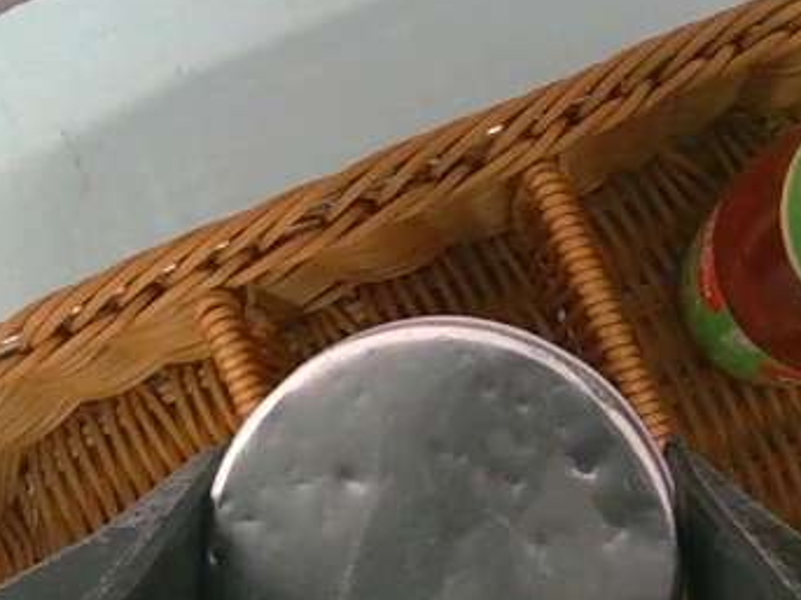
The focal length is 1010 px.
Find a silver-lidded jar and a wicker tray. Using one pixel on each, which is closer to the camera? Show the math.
Silver-lidded jar: pixel (442, 563), depth ≈ 11.5 cm
Wicker tray: pixel (524, 171), depth ≈ 25.1 cm
Compare the depths: 11.5 < 25.1
Closer to the camera: silver-lidded jar
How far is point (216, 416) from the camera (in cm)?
29.9
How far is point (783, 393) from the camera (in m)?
0.29
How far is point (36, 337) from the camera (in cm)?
25.0
